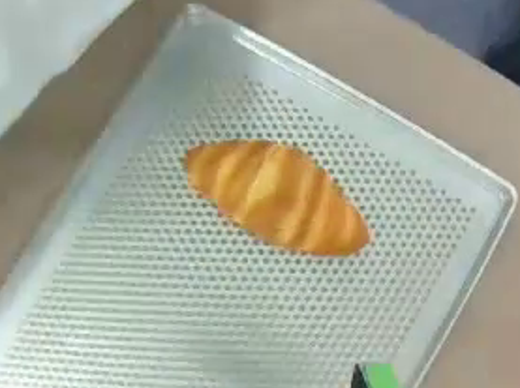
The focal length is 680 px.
Question: the spot where the bread seen at [267, 186] is: what camera-relative move (left/right, up/down, forward/back) gets the perforated tray seen at [160, 360] there? Use centimetres.
Answer: 7 centimeters right, then 13 centimeters up, then 4 centimeters back

Question: Is the 15 centimeters opening of the gripper too small for the bread? Answer yes or no.
Answer: no

